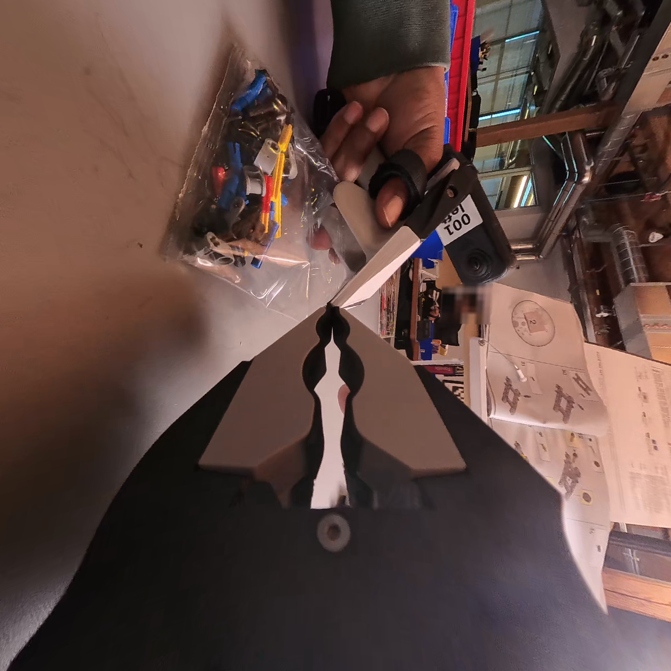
distance from the surface at (98, 69) to the surface at (492, 333) is roughly 52.2 centimeters
The 3D distance between the surface at (407, 225) and the surface at (570, 209) comes to 511.1 centimeters.
Measured from the camera, the surface at (37, 155) is 6.7 centimeters away.
The surface at (565, 9) is at a depth of 436.5 centimeters.
Measured from the camera, the surface at (360, 396) is 8.3 centimeters away.
Seen from the camera, the surface at (570, 209) lies at a depth of 382.6 centimeters.
From the viewpoint of this photo, the surface at (407, 225) is 16.3 centimeters away.
